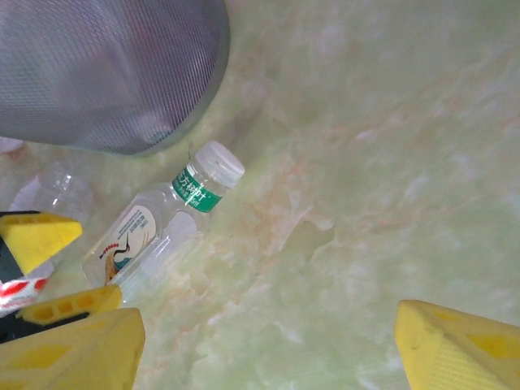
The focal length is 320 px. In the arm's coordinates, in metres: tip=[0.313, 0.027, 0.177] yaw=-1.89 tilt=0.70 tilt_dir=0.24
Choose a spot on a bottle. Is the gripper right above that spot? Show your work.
Bottle: at (168, 214)
Where the gripper would land: (356, 270)
Error right in the picture ≈ -0.132 m
Error up in the picture ≈ 0.046 m
Picture right, in the arm's axes = (cos(yaw), sin(yaw)) = (cos(-1.89), sin(-1.89)) = (-0.314, -0.949)
Picture up, in the arm's axes = (-sin(yaw), cos(yaw)) = (0.949, -0.314)
Move = error right × picture right + error up × picture up = -0.132 × (-0.314, -0.949) + 0.046 × (0.949, -0.314) = (0.085, 0.111) m
New position = tip + move = (0.313, 0.027) + (0.085, 0.111) = (0.398, 0.138) m
Distance to move = √(0.085² + 0.111²) = 0.140 m
Lined up (within 0.02 m)? 0.140 ≥ 0.02, so no
